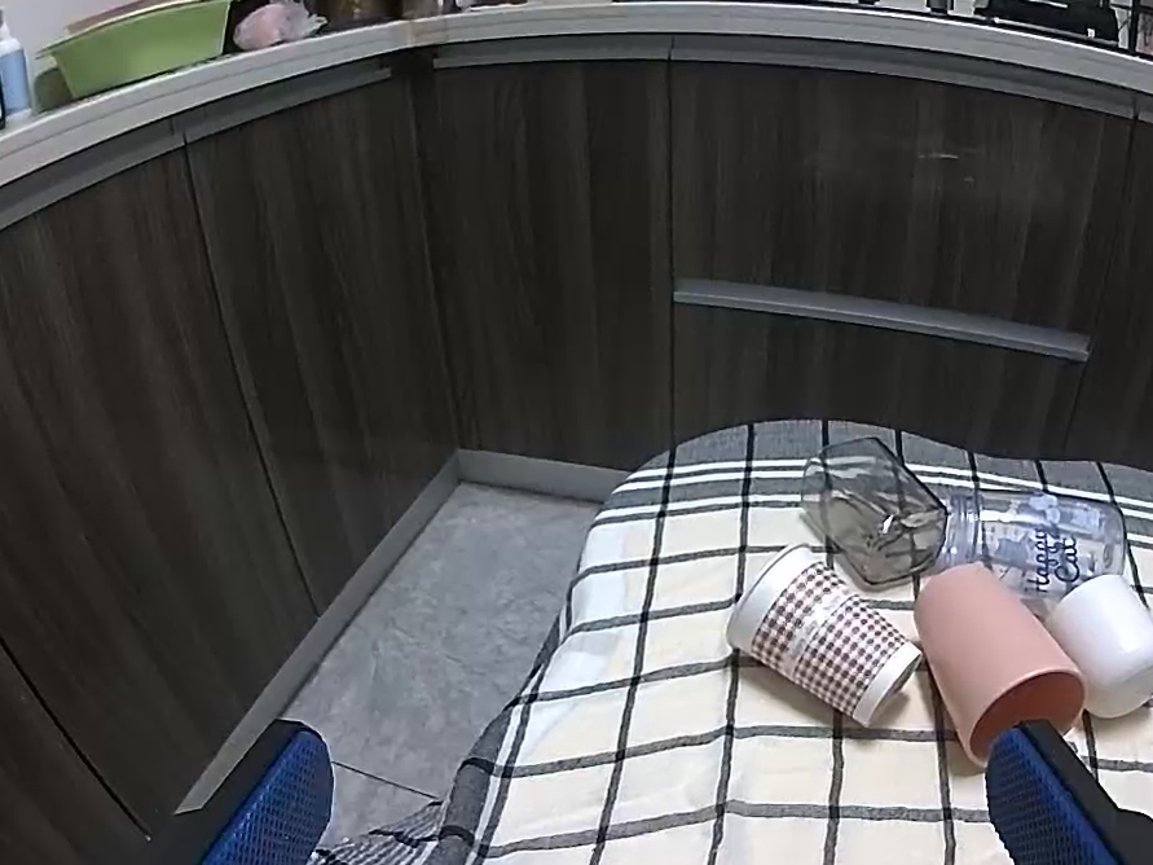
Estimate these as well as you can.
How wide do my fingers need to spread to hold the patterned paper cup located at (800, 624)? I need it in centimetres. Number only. 5.7
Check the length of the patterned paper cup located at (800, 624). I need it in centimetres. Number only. 9.4
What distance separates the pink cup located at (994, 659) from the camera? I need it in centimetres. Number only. 37.4
